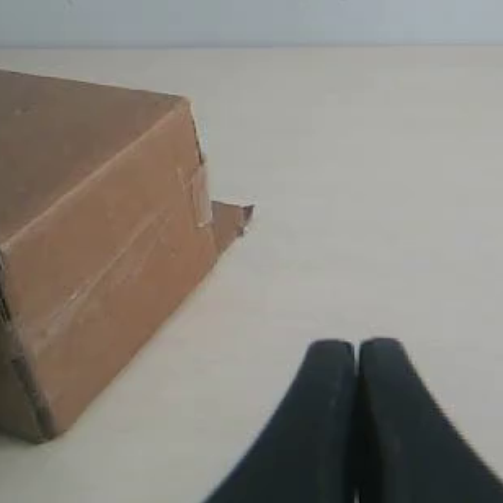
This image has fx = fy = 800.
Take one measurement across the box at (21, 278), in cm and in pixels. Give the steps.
True span ≈ 17.2 cm
Edges: (0, 429), (51, 76)
Apparent span = √((51 - 0)² + (429 - 76)²) = 357 px
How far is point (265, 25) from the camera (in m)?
0.70
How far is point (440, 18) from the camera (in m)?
0.68
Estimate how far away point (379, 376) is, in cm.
10.0
